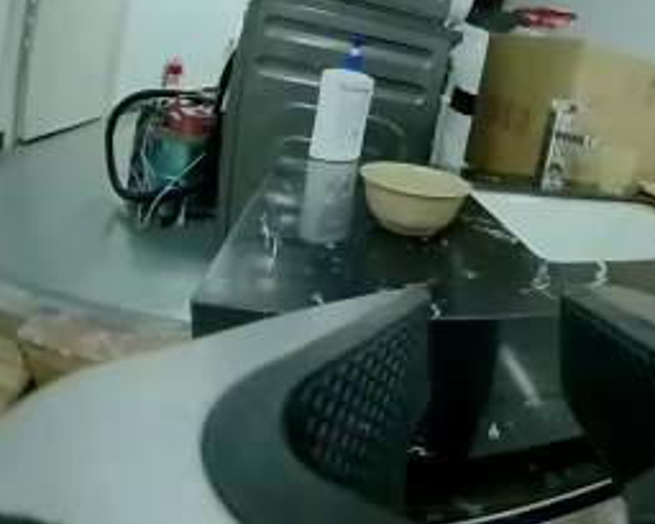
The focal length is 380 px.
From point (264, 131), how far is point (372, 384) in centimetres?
92.9

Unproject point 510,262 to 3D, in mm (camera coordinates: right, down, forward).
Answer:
(169, 8, 352)

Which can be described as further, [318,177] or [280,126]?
[280,126]

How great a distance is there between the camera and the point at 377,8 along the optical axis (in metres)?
0.791

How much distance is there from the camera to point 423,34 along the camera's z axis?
0.810m

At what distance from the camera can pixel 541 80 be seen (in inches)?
29.00

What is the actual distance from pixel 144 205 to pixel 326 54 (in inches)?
41.44

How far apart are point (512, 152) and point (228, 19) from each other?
430.3 cm

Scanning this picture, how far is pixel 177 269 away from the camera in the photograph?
1.381 meters

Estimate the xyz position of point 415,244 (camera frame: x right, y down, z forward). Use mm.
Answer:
(82, -15, 374)

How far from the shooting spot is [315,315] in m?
0.108

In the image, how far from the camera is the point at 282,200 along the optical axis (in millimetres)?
438

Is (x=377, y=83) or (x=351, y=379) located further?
(x=377, y=83)

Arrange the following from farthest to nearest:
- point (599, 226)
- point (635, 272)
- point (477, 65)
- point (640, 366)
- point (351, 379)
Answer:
point (477, 65) → point (599, 226) → point (635, 272) → point (351, 379) → point (640, 366)

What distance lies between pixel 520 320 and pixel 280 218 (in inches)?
9.36

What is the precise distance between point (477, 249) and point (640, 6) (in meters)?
1.411

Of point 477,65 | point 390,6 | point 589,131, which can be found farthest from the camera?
point 477,65

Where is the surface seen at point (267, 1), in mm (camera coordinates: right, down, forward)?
(-183, -573, 799)

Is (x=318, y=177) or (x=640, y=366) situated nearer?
(x=640, y=366)

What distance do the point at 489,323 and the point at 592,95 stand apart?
0.686 meters

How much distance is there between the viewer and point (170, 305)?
1215mm

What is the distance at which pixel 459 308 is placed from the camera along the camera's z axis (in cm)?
28.1

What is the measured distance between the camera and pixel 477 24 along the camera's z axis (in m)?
1.329
